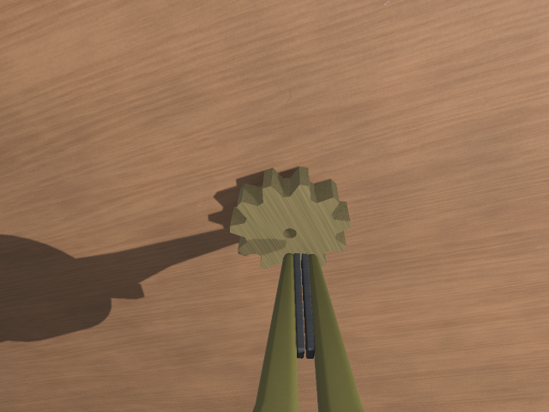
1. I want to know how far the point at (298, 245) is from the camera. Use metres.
about 0.146 metres
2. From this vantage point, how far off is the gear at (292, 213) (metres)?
about 0.135 metres
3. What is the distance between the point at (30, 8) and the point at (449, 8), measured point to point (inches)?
about 5.0 inches
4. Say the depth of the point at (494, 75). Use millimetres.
about 111 millimetres
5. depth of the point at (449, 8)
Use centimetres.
about 10.0 centimetres
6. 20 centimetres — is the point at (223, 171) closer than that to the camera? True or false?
true
